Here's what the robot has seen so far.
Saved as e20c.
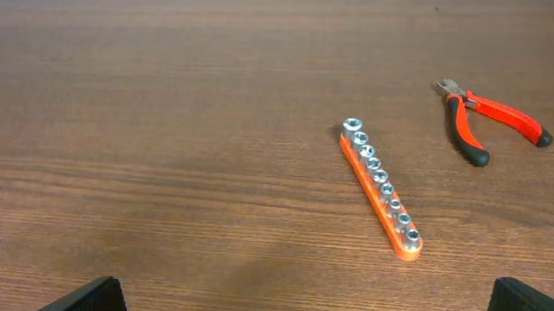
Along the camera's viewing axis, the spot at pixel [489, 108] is 0.327 meters out.
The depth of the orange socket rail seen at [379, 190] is 0.265 meters.
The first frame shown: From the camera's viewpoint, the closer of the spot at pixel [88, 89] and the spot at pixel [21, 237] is the spot at pixel [21, 237].
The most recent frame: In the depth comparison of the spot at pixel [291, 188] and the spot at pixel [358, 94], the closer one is the spot at pixel [291, 188].
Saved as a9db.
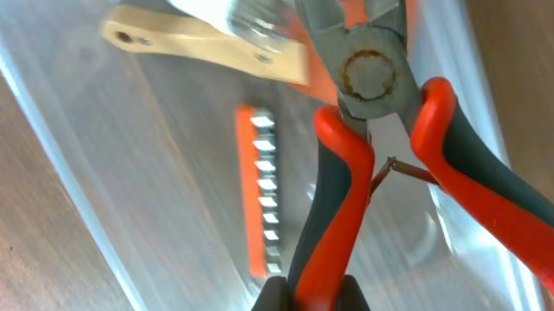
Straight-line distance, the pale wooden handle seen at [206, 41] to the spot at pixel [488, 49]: 0.183 meters.
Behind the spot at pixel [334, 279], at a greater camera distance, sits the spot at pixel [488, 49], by 0.160 meters.
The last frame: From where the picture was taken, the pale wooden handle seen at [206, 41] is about 0.224 meters away.
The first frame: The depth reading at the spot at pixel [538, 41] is 0.412 meters.
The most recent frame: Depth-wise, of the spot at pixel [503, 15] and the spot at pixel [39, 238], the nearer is the spot at pixel [503, 15].
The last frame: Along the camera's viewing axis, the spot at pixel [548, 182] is 0.262 meters out.
